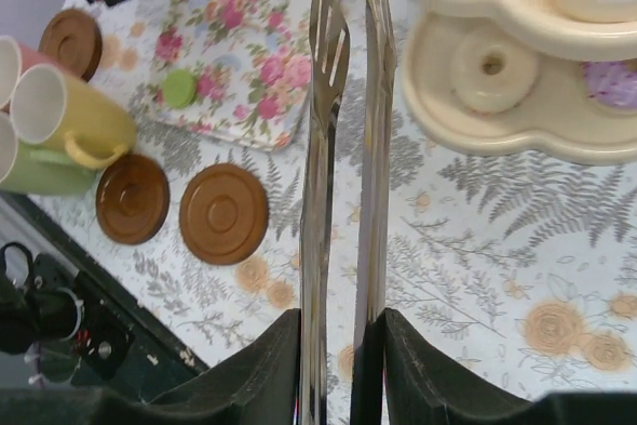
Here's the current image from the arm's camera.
Prompt: Which side of the fingers is the purple donut on, and how far over? Answer in millimeters. Digits only. Use signs: + is right.
Response: 207

Prompt: Which side of the fingers is the floral tray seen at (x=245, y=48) on, and how far over? Answer in millimeters. Digits only. Positive means right.
Response: -110

Prompt: How far must the end effector move forward until its tips are level with the floral tray? Answer in millimeters. Digits only.
Response: 395

